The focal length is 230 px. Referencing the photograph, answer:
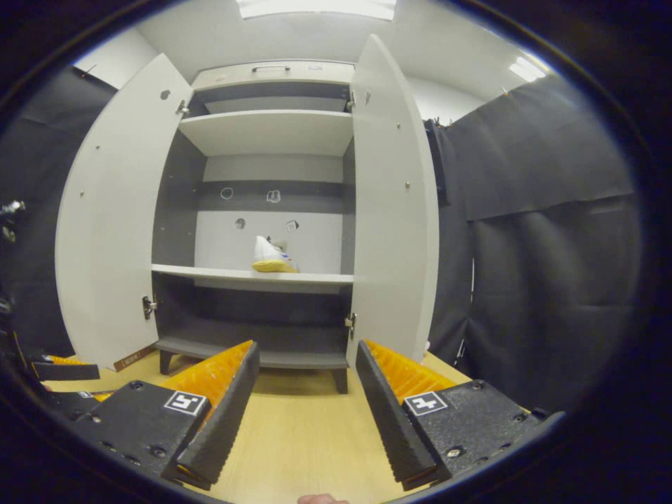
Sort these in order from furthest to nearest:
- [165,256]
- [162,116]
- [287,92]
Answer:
[287,92] > [165,256] > [162,116]

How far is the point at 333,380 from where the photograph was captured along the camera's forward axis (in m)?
0.50

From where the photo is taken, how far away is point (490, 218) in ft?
2.91

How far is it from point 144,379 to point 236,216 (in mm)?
631

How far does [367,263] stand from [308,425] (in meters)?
0.38

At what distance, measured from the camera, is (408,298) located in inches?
8.65

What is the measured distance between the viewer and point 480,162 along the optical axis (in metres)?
0.90

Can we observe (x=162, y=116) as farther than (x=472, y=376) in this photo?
No

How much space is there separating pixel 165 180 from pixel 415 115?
0.56 meters

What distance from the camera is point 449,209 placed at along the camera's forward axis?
1.03m

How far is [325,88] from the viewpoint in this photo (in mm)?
516

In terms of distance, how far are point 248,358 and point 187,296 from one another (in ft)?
1.99

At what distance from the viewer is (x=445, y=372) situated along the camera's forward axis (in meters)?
0.56

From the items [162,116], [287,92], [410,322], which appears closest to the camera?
[410,322]

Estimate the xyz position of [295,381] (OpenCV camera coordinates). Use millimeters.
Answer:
(-92, 378, 479)

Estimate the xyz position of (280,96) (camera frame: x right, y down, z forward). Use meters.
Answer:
(-0.156, -0.575, 0.545)

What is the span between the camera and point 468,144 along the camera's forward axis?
3.122 feet

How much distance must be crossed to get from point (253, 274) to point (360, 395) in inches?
16.12

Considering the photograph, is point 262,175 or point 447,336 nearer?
point 262,175

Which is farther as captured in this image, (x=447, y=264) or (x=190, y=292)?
(x=447, y=264)

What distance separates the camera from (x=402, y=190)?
0.25 m

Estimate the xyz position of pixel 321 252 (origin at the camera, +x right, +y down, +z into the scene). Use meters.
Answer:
(-0.045, 0.001, 0.711)

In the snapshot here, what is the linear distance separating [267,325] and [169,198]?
0.49 metres
